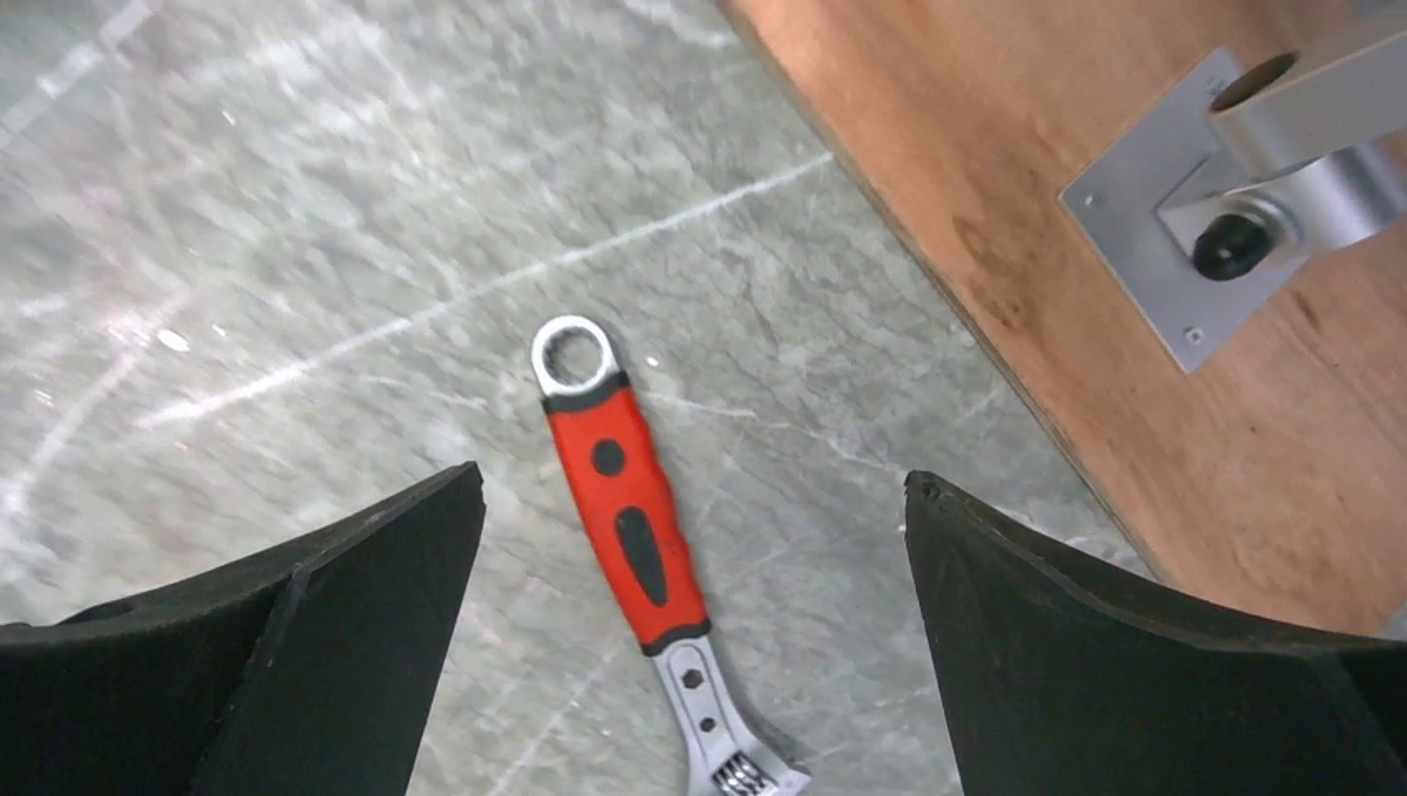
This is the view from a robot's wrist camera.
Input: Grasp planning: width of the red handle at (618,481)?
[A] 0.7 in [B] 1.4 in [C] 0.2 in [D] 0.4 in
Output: [B] 1.4 in
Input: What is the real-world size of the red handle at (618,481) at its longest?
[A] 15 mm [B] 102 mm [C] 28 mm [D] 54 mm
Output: [B] 102 mm
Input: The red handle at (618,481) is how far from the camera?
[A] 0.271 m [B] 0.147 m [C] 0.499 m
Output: [A] 0.271 m
